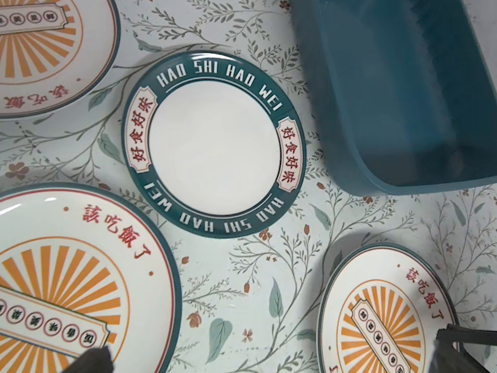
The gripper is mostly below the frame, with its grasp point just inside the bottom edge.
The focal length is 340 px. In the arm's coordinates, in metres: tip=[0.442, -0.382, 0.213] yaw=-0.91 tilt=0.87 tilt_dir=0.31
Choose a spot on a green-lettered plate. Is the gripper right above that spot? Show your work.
Green-lettered plate: at (214, 143)
Where the gripper would land: (172, 325)
Gap right in the image ≈ 0.030 m
Gap up in the image ≈ 0.158 m
Image right, in the arm's axes = (cos(yaw), sin(yaw)) = (cos(-0.91), sin(-0.91)) = (0.614, -0.790)
Image up, in the arm's axes = (-sin(yaw), cos(yaw)) = (0.790, 0.614)
Move = gap right × image right + gap up × image up = 0.030 × (0.614, -0.790) + 0.158 × (0.790, 0.614) = (0.143, 0.073) m
Target = tip + move = (0.442, -0.382) + (0.143, 0.073) = (0.585, -0.309) m
Length of the move = √(0.143² + 0.073²) = 0.161 m
Lined up (within 0.02 m)? 0.161 ≥ 0.02, so no
